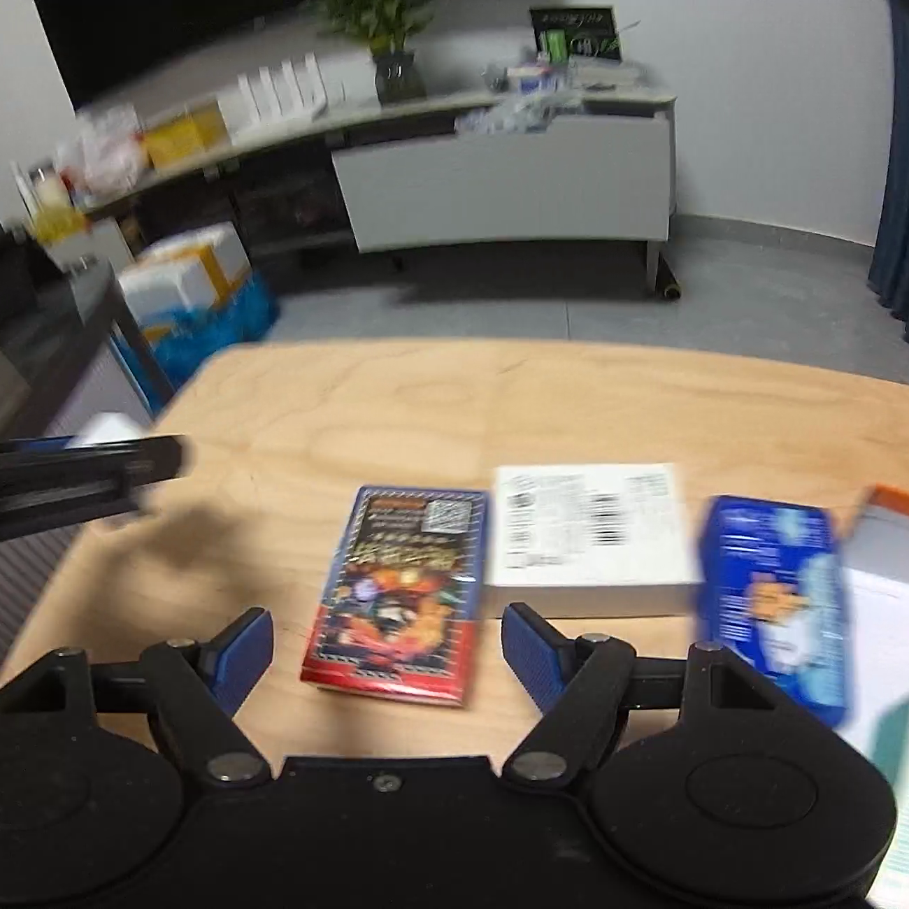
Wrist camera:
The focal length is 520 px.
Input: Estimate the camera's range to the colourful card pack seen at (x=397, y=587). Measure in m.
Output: 0.193 meters
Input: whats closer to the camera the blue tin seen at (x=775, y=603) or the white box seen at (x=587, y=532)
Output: the blue tin
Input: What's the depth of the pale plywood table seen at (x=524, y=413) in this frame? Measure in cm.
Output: 26.8 centimeters
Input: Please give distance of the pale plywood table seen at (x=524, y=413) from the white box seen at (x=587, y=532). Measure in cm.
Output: 10.3 centimeters
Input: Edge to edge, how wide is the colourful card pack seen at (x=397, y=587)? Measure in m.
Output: 0.061 meters
